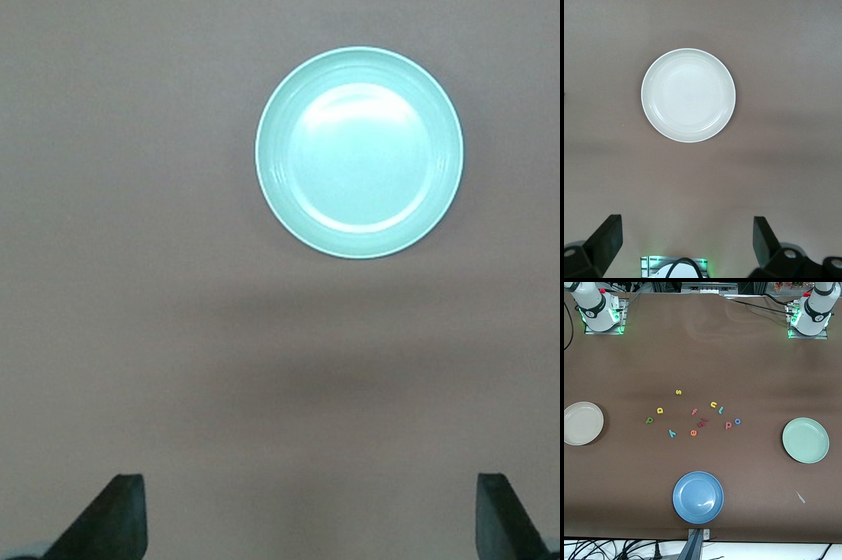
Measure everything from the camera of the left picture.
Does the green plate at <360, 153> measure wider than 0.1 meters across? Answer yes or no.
Yes

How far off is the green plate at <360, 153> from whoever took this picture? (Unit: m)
About 0.554 meters

